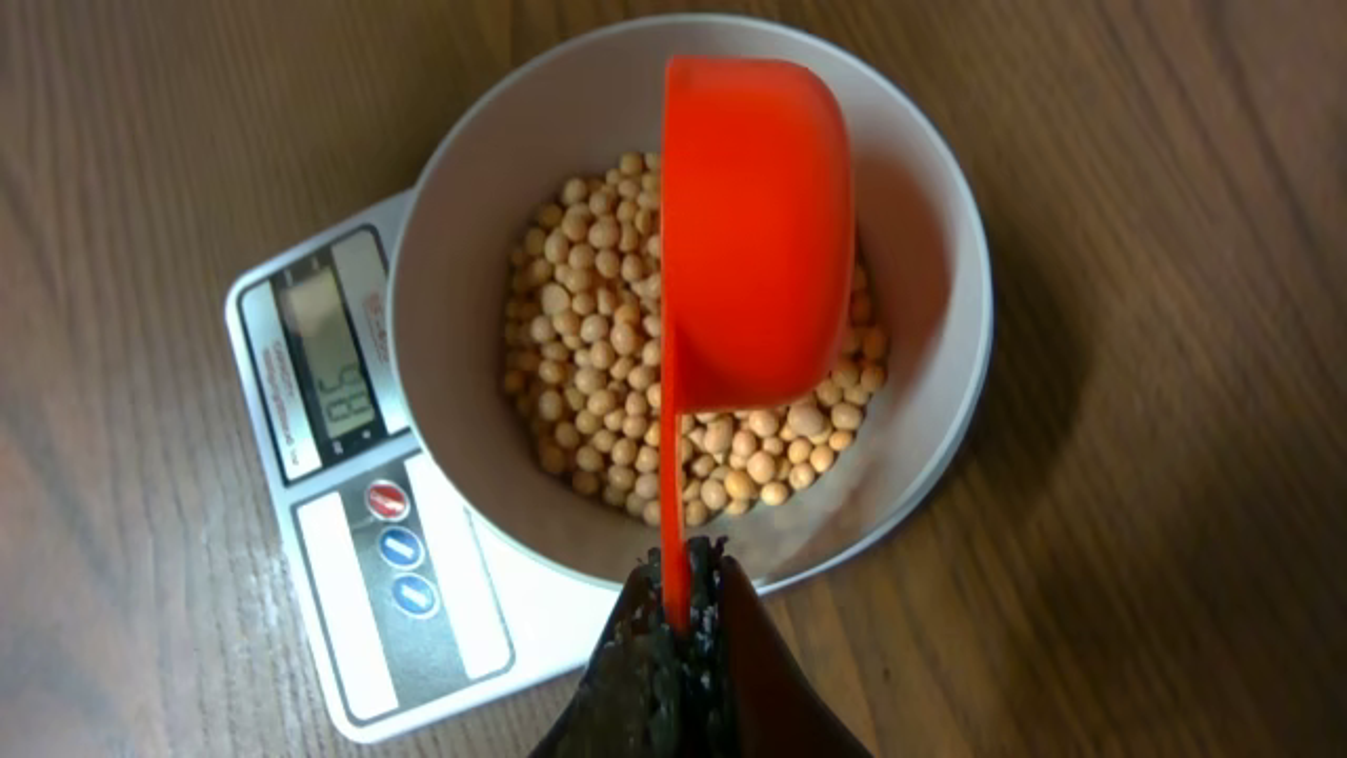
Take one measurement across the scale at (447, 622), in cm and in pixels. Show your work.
Actual size ≈ 15.4 cm
Edge pixels: (276, 258), (495, 697)
Size in the image = √((495 - 276)² + (697 - 258)²) = 491 px
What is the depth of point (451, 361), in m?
0.150
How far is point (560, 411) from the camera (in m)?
0.166
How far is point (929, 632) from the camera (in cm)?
19.7
